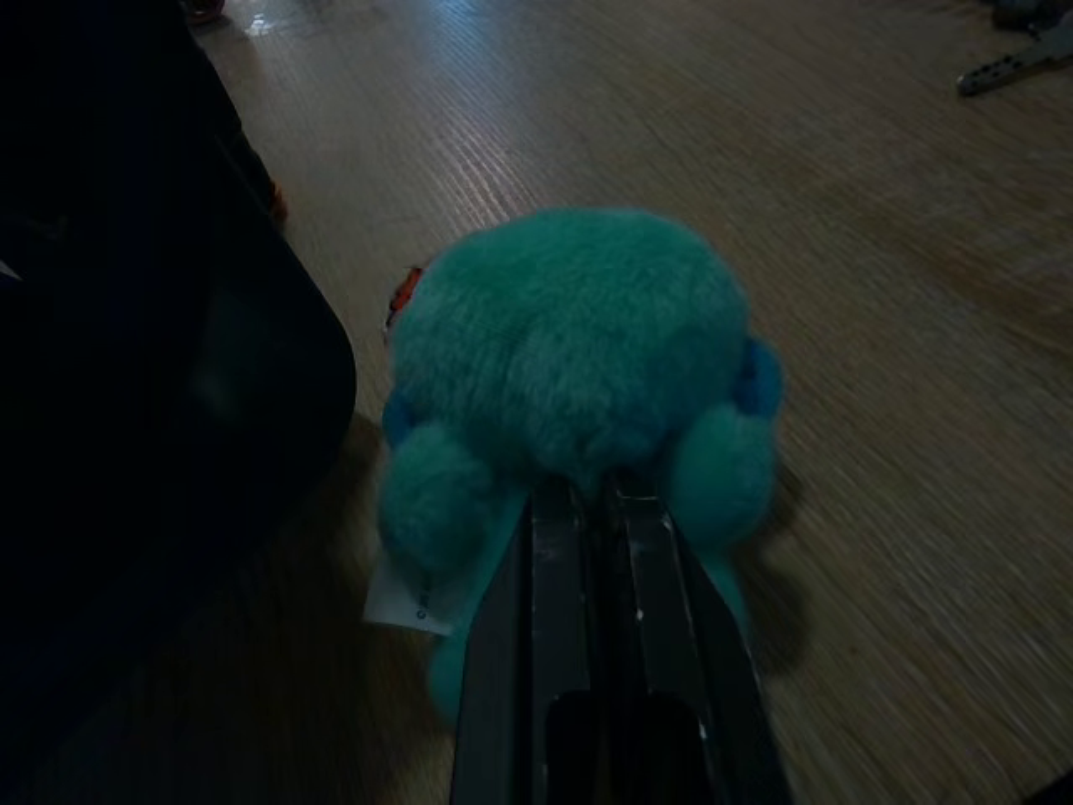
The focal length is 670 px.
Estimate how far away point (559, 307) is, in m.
0.11
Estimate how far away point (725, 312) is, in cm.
11.5
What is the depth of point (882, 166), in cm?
23.7
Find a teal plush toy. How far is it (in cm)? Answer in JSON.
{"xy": [575, 344], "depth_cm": 10.1}
